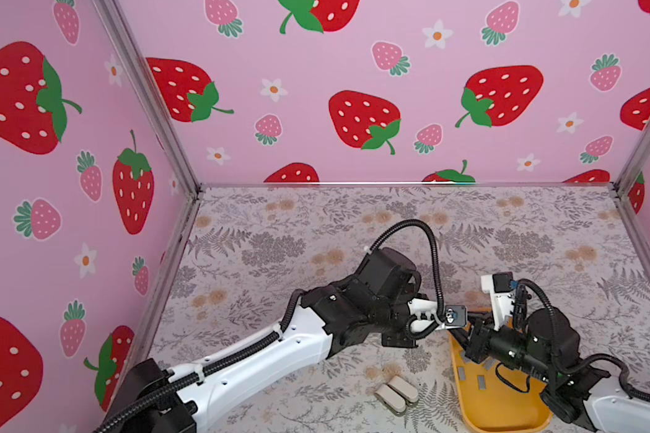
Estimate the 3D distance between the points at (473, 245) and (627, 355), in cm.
40.1
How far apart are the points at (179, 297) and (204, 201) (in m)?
0.299
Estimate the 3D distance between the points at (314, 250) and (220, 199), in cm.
31.9
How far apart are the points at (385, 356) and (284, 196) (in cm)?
52.9
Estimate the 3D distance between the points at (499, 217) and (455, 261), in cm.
19.3
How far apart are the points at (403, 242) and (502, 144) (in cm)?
36.4
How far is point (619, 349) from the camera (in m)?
0.938
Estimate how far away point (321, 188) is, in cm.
125.2
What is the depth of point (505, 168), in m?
1.239
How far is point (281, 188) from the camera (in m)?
1.244
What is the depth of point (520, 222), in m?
1.164
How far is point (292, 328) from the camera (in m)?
0.533
